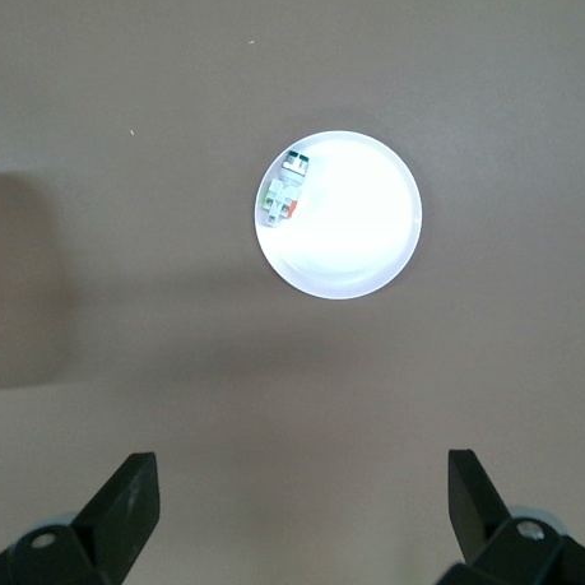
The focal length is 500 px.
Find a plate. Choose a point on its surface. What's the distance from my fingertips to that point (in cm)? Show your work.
Where the fingertips would meet: at (303, 460), depth ~ 16.4 cm
Plate: at (348, 240), depth ~ 56.4 cm
Ahead = object depth - fingertip depth = 56.4 - 16.4 = 40.0 cm
Right of the fingertips ~ 2.6 cm
Down from the fingertips ~ -10.6 cm
Total distance = sqrt(ahead**2 + right**2 + down**2) = sqrt(40.0**2 + 2.6**2 + (-10.6)**2) = 41.5 cm
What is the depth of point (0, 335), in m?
0.595
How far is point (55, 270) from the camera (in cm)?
58.1
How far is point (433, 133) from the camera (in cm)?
54.4
